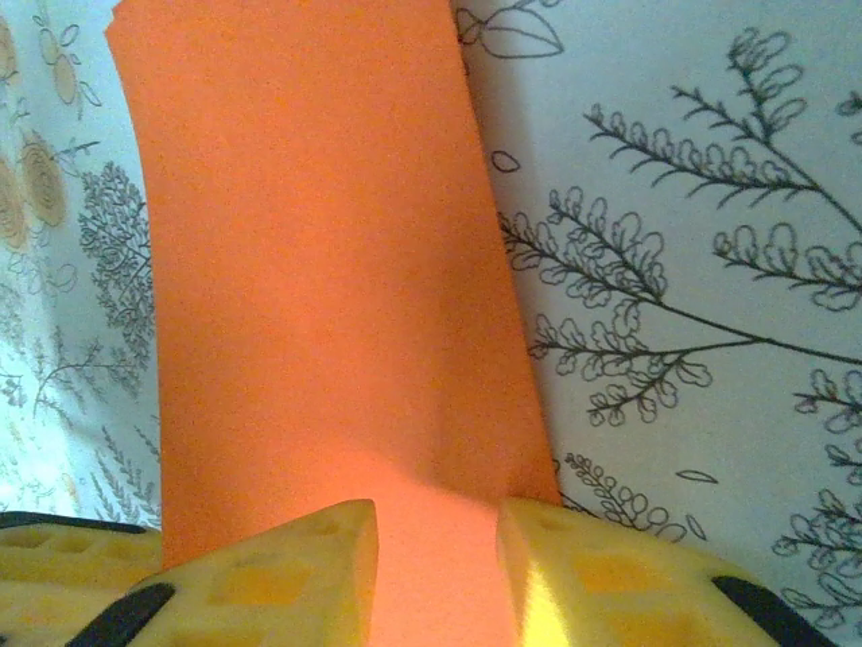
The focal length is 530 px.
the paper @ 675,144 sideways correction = Right 2.7cm.
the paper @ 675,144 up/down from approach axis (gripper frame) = Up 6.5cm.
